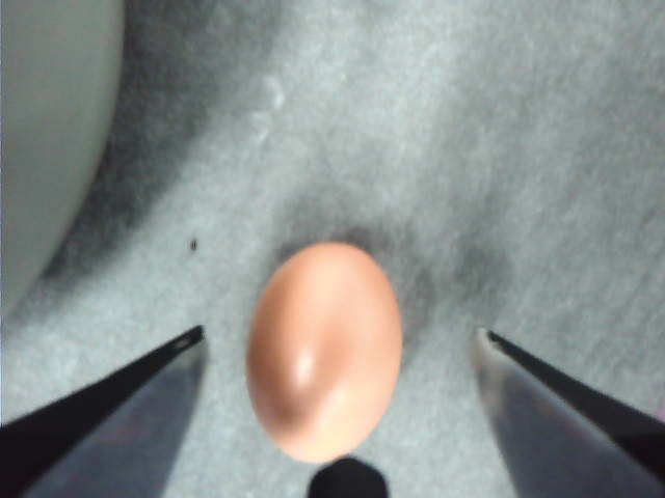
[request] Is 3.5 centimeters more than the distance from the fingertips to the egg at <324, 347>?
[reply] yep
